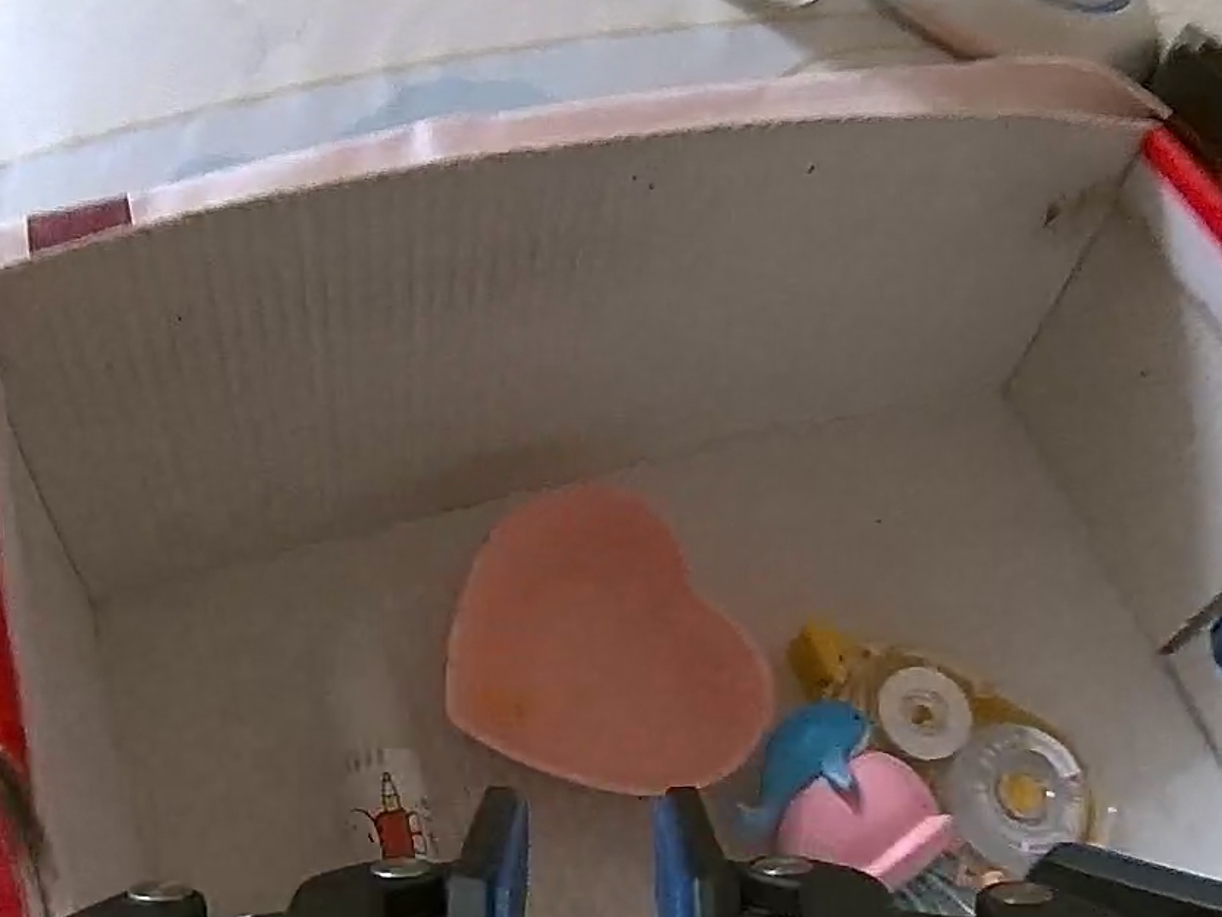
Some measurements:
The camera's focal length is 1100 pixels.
> How much is the width of the pink heart-shaped box? [cm]
7.1 cm
